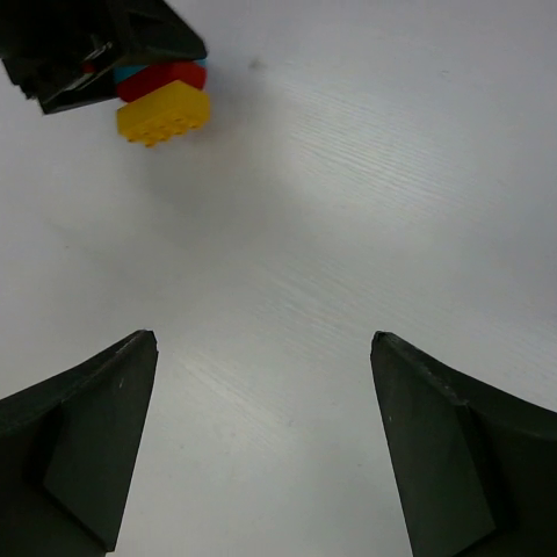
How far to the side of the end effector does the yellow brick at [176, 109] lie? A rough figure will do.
2 inches left
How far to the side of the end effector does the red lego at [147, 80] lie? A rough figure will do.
3 inches left
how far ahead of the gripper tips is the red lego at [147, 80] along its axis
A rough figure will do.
9 inches
